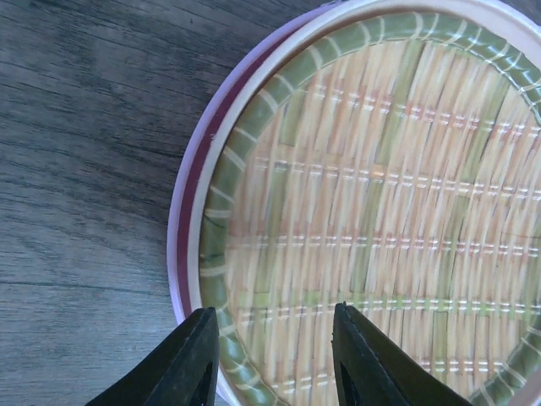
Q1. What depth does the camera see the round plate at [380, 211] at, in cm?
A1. 15.4 centimetres

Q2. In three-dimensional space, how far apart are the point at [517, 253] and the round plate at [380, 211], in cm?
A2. 9.1 centimetres

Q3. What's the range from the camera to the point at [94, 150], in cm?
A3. 12.3 centimetres

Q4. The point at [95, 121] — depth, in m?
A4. 0.122 metres

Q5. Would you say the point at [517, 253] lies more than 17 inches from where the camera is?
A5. no

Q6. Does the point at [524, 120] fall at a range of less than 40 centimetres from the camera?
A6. yes

